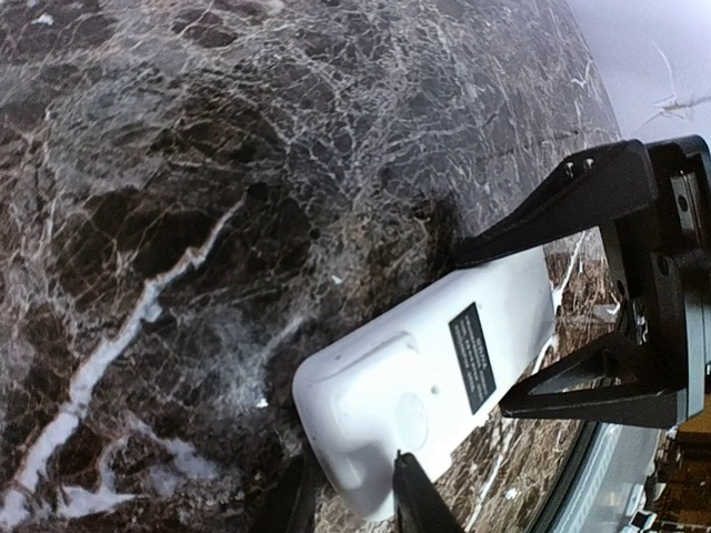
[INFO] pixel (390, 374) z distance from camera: 10.0 centimeters
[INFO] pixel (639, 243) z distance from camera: 12.9 centimeters
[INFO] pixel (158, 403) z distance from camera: 7.9 centimeters
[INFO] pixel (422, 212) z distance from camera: 13.9 centimeters
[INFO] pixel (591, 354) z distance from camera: 15.2 centimeters
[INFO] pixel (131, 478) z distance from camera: 7.2 centimeters
